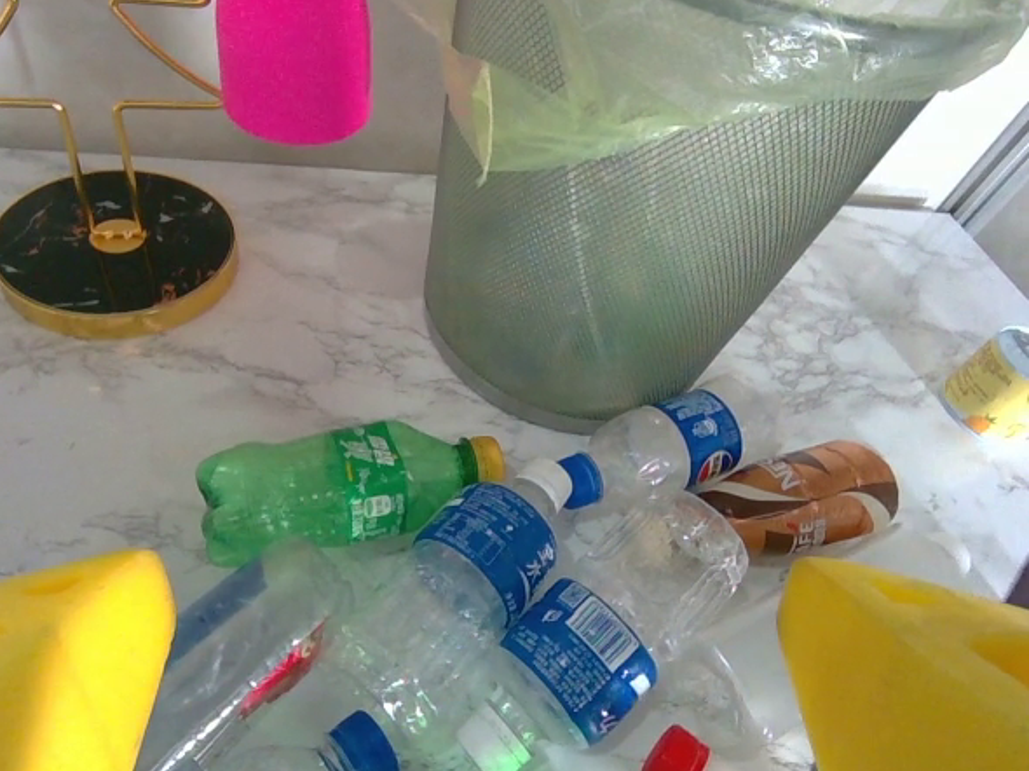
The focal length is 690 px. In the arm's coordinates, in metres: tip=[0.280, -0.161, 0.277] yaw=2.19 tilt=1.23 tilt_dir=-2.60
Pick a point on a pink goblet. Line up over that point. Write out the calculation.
Pink goblet: pixel (293, 49)
Where the gripper would land: below the picture
Gap right in the picture ≈ -0.077 m
Gap up in the picture ≈ 0.295 m
Picture right, in the arm's axes = (cos(yaw), sin(yaw)) = (cos(2.19), sin(2.19)) = (-0.580, 0.814)
Picture up, in the arm's axes = (-sin(yaw), cos(yaw)) = (-0.814, -0.580)
Move = gap right × picture right + gap up × picture up = -0.077 × (-0.580, 0.814) + 0.295 × (-0.814, -0.580) = (-0.195, -0.234) m
Goal = tip + move = (0.280, -0.161) + (-0.195, -0.234) = (0.085, -0.395) m
Length of the move = √((-0.195)² + (-0.234)²) = 0.305 m
Already lined up (within 0.02 m)? 0.305 ≥ 0.02, so no
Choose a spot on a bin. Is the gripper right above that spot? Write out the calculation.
Bin: pixel (646, 259)
Where the gripper would land: below the picture
Gap right in the picture ≈ 0.107 m
Gap up in the picture ≈ 0.222 m
Picture right, in the arm's axes = (cos(yaw), sin(yaw)) = (cos(2.19), sin(2.19)) = (-0.580, 0.814)
Picture up, in the arm's axes = (-sin(yaw), cos(yaw)) = (-0.814, -0.580)
Move = gap right × picture right + gap up × picture up = 0.107 × (-0.580, 0.814) + 0.222 × (-0.814, -0.580) = (-0.243, -0.042) m
Goal = tip + move = (0.280, -0.161) + (-0.243, -0.042) = (0.037, -0.203) m
Length of the move = √((-0.243)² + (-0.042)²) = 0.247 m
Lined up (within 0.02 m)? 0.247 ≥ 0.02, so no
